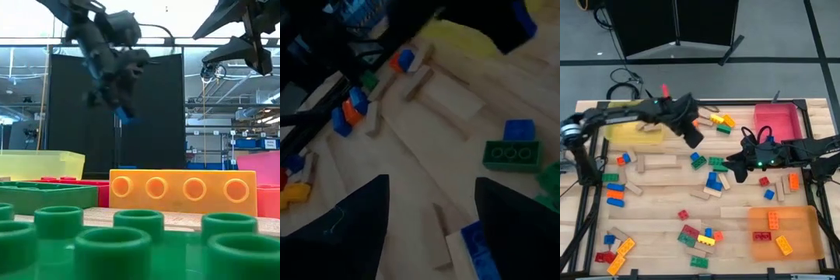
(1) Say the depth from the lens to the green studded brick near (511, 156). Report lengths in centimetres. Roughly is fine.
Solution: 30cm
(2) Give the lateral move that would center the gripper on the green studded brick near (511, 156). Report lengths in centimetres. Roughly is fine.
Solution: Right 11cm
